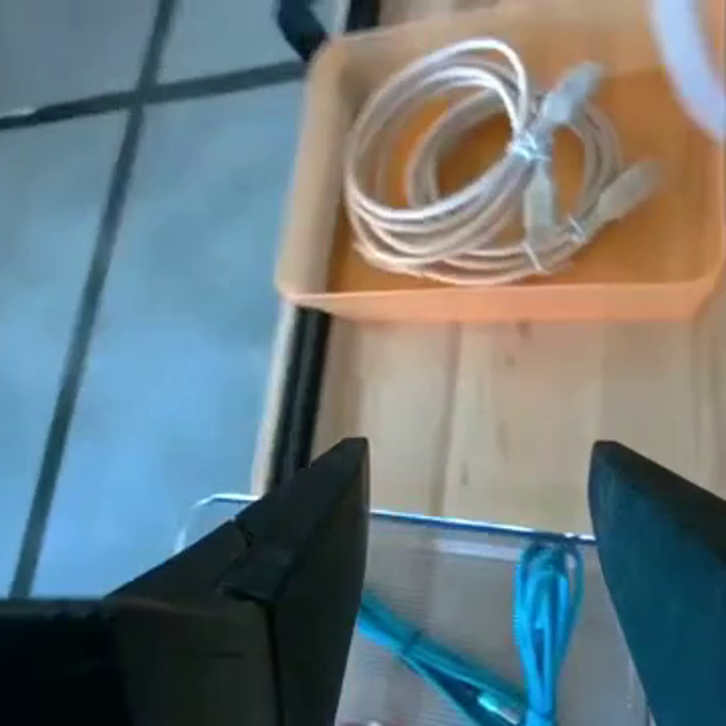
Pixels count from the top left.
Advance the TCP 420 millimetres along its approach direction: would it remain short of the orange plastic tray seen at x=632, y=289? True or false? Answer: False
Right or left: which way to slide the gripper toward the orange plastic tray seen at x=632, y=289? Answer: right
